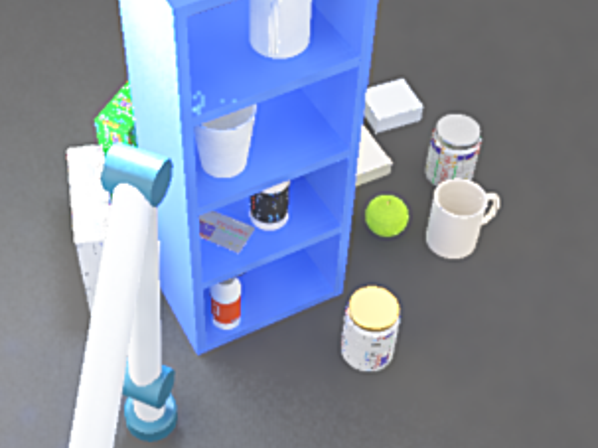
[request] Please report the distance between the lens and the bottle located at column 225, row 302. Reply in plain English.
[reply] Roughly 1.52 meters.
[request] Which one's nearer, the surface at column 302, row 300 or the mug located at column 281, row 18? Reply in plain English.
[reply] That's the mug located at column 281, row 18.
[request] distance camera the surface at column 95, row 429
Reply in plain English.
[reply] Somewhere near 1.03 meters.
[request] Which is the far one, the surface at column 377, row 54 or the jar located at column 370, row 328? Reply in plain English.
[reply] I'd go with the surface at column 377, row 54.
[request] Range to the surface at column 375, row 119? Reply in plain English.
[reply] I'd say 1.86 meters.
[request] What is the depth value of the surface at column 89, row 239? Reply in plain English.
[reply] Approximately 1.39 meters.
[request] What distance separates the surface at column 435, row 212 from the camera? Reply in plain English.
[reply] It's about 1.65 meters away.
